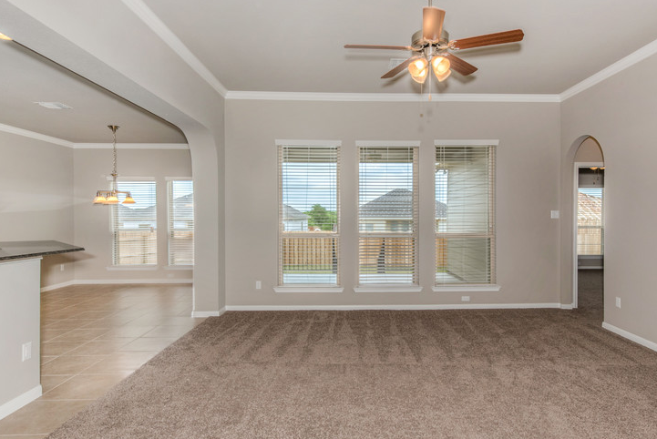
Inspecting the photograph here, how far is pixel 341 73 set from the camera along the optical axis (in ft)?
14.1

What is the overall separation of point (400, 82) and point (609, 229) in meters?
3.05

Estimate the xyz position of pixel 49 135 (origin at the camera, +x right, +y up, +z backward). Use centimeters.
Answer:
(-491, 153, -730)

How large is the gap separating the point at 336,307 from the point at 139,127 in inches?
170

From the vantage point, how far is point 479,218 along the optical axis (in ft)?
16.6

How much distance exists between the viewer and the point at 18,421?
284 cm

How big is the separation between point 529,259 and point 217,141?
4.57 m

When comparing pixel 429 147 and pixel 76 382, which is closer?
pixel 76 382

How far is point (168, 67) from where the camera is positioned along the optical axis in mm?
3618

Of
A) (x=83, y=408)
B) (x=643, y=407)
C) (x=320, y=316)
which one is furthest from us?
(x=320, y=316)

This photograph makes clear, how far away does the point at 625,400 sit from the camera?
250 cm

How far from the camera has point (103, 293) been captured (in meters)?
7.09

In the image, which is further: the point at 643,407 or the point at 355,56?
the point at 355,56

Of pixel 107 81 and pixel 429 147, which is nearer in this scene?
pixel 107 81

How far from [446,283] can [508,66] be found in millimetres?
2915

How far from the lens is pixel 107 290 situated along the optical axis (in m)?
7.34

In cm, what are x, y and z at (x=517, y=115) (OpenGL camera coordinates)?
(269, 148, -491)

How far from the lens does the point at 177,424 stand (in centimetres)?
261

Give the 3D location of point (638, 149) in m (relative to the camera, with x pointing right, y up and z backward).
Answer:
(3.25, 0.73, -3.48)

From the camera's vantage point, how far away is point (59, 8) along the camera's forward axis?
2.28 m

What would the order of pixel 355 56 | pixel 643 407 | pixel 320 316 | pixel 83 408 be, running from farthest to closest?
pixel 320 316 → pixel 355 56 → pixel 83 408 → pixel 643 407

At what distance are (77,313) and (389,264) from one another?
445 centimetres

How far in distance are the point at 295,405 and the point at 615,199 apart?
398 cm
